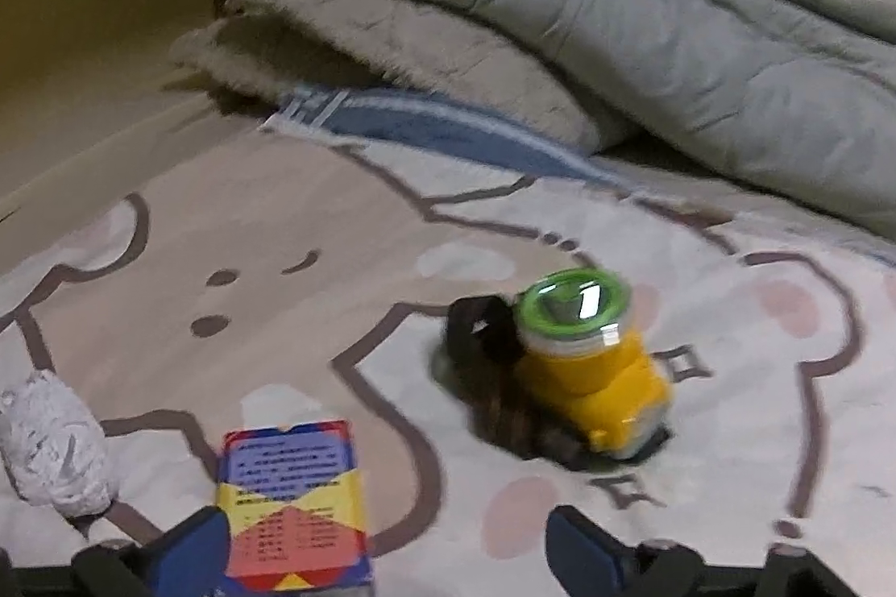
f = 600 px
Q: left or right: which way must the white yarn ball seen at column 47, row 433 shift to be centred horizontally in the frame?
A. left
B. right
A: B
Q: Is the green lid narrow enough to fit between gripper fingers that open to 10 centimetres?
A. No
B. Yes
A: B
Q: With the green lid as the goal, is the required motion of the colourful card box seen at column 288, row 484 to the left or to the right in the image?
A. right
B. left
A: A
Q: When the green lid is moved to the white yarn ball, is the motion up or down in the image?
A. up
B. down
A: B
Q: Picture-wise, does getting the colourful card box seen at column 288, row 484 to the green lid require moving it down or up?
A. up
B. down
A: A
